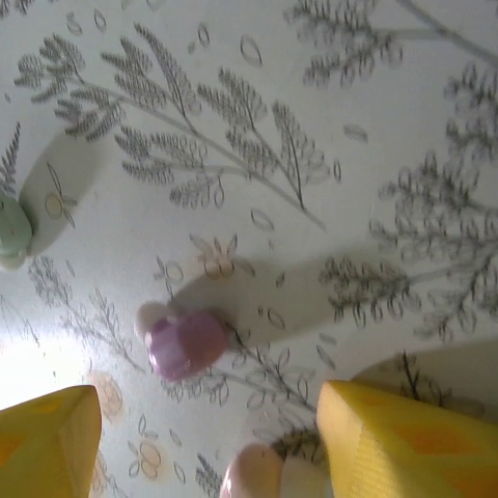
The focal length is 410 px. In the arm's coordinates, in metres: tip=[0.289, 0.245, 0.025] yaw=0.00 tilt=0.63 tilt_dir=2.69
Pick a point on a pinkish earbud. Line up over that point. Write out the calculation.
Pinkish earbud: at (253, 475)
Where the gripper would land: (240, 376)
Offset right in the picture ~ 0.009 m
Offset up in the picture ~ -0.018 m
Picture right, in the arm's axes = (cos(yaw), sin(yaw)) = (cos(0.00), sin(0.00)) = (1.000, 0.000)
Picture up, in the arm's axes = (-sin(yaw), cos(yaw)) = (0.000, 1.000)
Move = offset right * picture right + offset up * picture up = 0.009 * (1.000, 0.000) + (-0.018) * (0.000, 1.000) = (0.009, -0.018) m
Target = tip + move = (0.289, 0.245) + (0.009, -0.018) = (0.298, 0.227) m
Length of the move = sqrt(0.009**2 + (-0.018)**2) = 0.02012 m
Already lined up (within 0.02 m)? 0.02012 >= 0.02, so no
